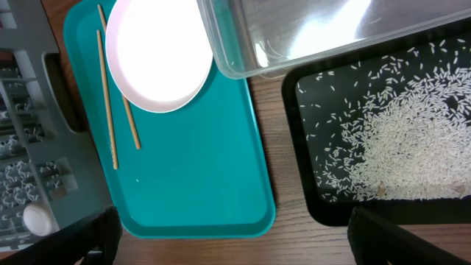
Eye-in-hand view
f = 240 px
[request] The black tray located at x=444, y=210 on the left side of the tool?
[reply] No.
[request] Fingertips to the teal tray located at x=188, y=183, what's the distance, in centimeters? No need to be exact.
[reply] 30 centimeters, roughly.
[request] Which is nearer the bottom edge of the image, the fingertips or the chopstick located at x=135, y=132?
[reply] The fingertips are nearer the bottom of the image than the chopstick located at x=135, y=132.
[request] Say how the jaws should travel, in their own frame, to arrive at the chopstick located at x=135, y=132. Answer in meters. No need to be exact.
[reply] Move 0.17 meters left, 0.10 meters down and 0.29 meters forward.
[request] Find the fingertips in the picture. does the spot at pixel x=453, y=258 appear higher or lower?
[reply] The spot at pixel x=453, y=258 is lower in the picture.
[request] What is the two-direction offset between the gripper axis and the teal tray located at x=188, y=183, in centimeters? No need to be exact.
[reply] You'd move 7 centimeters left and 16 centimeters down.
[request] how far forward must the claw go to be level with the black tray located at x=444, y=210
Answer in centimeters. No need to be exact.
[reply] Around 13 centimeters to go.
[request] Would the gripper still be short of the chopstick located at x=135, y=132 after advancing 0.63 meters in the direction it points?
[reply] No.
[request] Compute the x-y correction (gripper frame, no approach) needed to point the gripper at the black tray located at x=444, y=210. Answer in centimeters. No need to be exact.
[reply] Shift 23 centimeters right and 11 centimeters down.
